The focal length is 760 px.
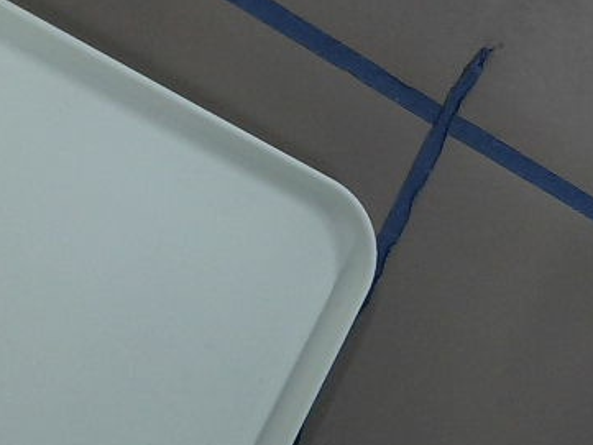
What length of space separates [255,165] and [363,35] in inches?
2.86

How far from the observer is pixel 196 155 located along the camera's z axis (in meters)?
0.303

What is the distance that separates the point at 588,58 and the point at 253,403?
21.8cm

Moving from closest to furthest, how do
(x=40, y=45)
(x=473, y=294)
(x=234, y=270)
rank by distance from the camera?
(x=40, y=45)
(x=234, y=270)
(x=473, y=294)

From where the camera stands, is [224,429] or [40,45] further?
[224,429]

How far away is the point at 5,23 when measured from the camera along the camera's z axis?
0.928ft

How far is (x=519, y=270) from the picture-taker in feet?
1.127

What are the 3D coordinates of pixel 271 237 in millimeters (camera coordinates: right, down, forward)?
(-10, 6, 311)

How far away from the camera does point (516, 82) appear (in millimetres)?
338

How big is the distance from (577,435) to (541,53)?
0.183 m

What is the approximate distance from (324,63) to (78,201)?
11.1cm

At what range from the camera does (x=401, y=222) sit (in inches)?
12.92

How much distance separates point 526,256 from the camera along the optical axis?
0.344 metres

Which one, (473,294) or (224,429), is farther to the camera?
(473,294)

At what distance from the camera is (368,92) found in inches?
12.65

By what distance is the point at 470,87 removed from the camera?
1.090ft

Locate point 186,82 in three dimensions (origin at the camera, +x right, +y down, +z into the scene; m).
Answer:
(-0.042, -0.054, 0.303)

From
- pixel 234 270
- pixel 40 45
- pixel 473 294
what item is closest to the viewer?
pixel 40 45

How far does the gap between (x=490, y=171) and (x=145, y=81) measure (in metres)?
0.153

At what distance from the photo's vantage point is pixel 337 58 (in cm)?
31.7

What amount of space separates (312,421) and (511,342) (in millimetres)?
98

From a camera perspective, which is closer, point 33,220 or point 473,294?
point 33,220

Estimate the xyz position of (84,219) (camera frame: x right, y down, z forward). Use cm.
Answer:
(-7.8, -0.1, 29.5)
